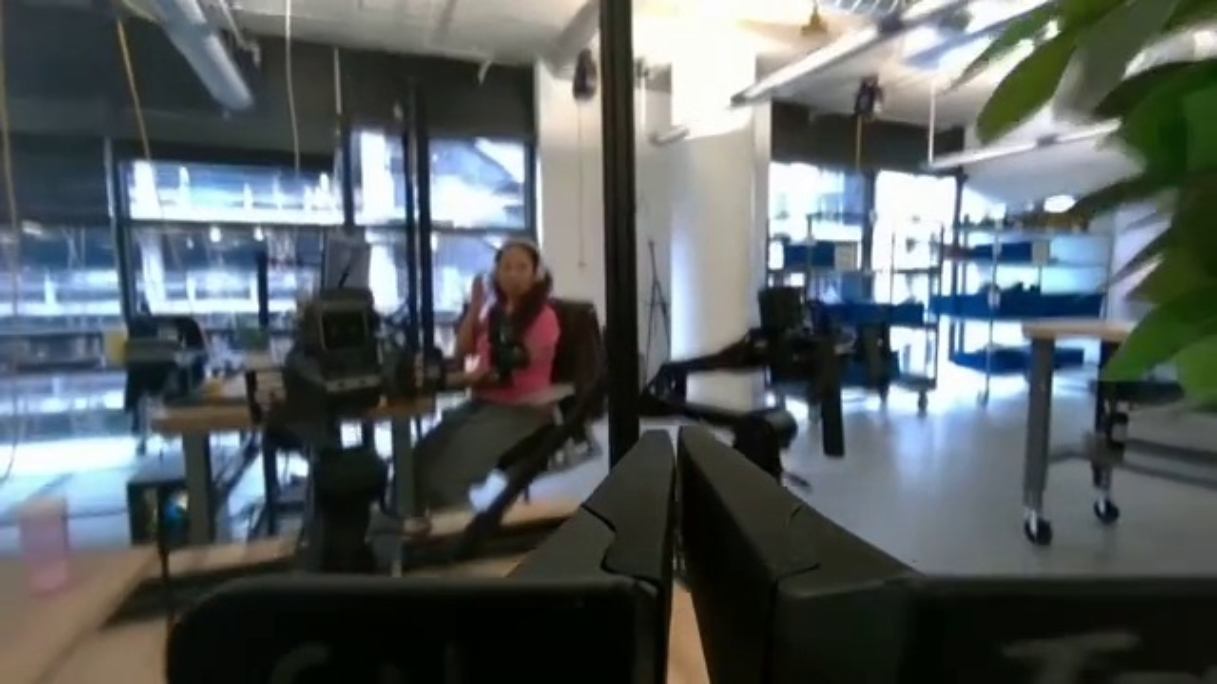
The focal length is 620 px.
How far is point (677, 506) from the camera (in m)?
0.088
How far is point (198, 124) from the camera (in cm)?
391.4
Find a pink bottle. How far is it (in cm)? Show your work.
Pixel: (44, 513)
Opposite edges: (41, 500), (48, 593)
Apparent size = √((48 - 41)² + (593 - 500)²) = 93 px
Actual size ≈ 6.4 cm
Depth = focal length × actual size / apparent size = 620 × 6.4 / 93 = 42.7 cm
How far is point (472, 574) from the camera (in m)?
0.754
